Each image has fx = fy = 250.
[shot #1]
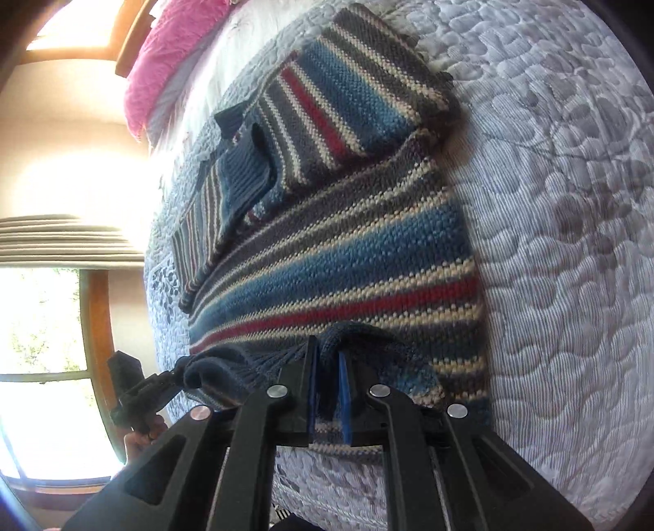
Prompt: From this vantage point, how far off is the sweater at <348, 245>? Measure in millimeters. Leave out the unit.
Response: 172

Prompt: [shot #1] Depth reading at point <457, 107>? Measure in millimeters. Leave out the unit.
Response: 118

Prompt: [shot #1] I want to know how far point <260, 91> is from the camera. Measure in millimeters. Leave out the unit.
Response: 240

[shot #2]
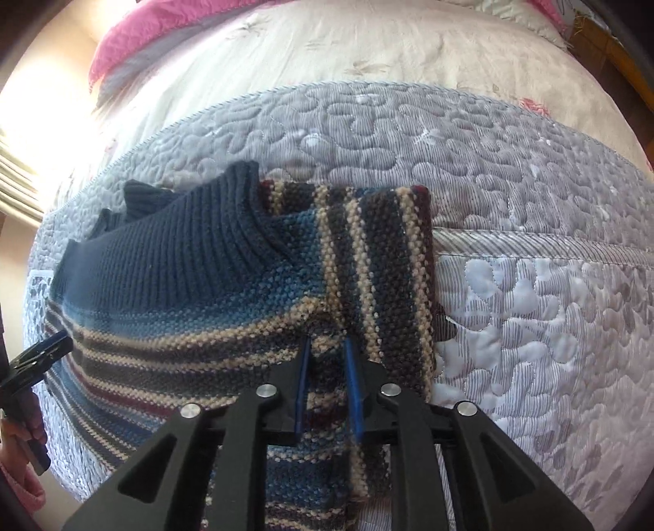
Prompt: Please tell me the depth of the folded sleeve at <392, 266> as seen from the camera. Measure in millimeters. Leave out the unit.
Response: 115

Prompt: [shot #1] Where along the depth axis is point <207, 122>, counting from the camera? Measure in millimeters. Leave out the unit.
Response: 378

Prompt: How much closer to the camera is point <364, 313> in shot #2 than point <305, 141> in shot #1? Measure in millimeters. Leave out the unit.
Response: 73

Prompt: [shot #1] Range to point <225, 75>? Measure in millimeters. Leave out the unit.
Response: 342

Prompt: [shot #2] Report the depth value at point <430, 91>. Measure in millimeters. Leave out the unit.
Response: 167

